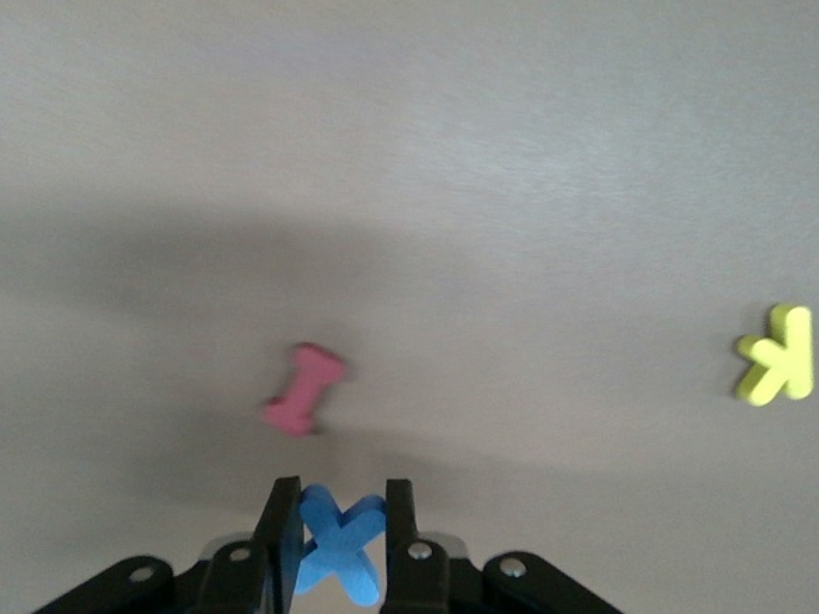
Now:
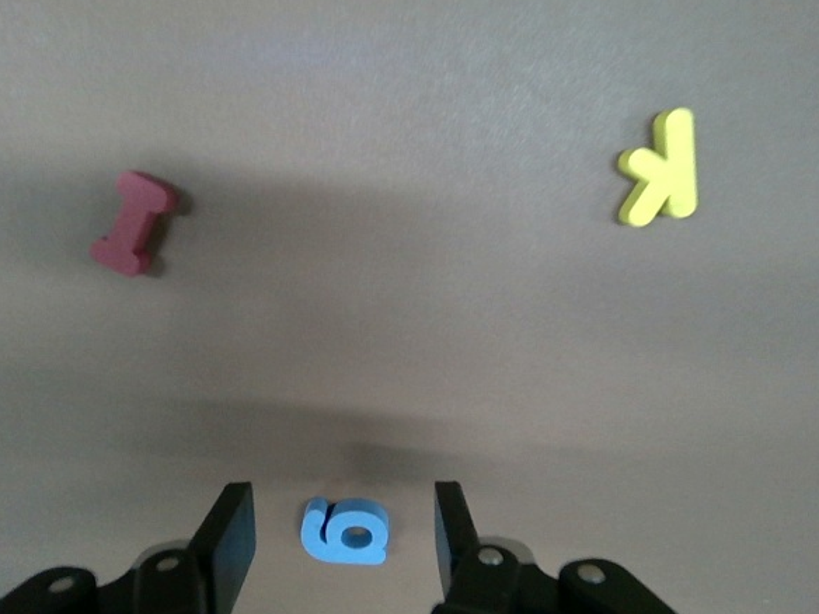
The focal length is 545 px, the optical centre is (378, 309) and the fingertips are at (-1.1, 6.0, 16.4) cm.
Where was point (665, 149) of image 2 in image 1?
[785, 339]
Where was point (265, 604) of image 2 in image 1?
out of view
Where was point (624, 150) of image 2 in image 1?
[745, 336]
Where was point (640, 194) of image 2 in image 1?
[761, 376]
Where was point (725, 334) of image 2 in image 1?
out of view
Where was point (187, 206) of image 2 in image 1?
[350, 373]
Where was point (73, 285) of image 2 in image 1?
[244, 441]
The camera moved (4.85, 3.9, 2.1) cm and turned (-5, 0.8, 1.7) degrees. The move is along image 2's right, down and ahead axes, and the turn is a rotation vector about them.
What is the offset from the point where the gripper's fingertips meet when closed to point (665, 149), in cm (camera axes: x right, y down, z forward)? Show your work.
In image 1: (785, 339)
Lens distortion: small
Corrected for the turn = (785, 339) rotated by (5, -0.8, -1.7) degrees = (773, 279)
Disparity in y = 279 - 149 = 130 px
Pixels from centre = 279 - 309 = -30 px
Depth = (focal length * move down - pixels from centre * move ahead) / disparity = (545 * 3.9 - (-30) * 2.1) / 130 = (2125.5 - (-63)) / 130 = 2188.5 / 130 = 16.8 cm
Right of the camera = (x - centre x) * depth / focal length = (665 - 378) * 16.8 / 545 = 8.8 cm
Down from the camera = (y - centre y) * depth / focal length = (149 - 309) * 16.8 / 545 = -4.9 cm
Offset = (right, down, depth) - fingertips = (8.8, -4.9, 16.8) - (-1.1, 6.0, 16.4) = (9.9, -10.9, 0.4) cm
Is that point where the fingertips would close? no
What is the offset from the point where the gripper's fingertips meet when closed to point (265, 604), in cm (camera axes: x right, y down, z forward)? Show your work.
In image 1: out of view, so can't triangulate
Depth ≈ 21.5 cm
Right of the camera ≈ -4.5 cm
Down from the camera ≈ 11.8 cm
Offset = (right, down, depth) - fingertips = (-4.5, 11.8, 21.5) - (-1.1, 6.0, 16.4) = (-3.4, 5.8, 5.1) cm
Is that point where the fingertips would close? no
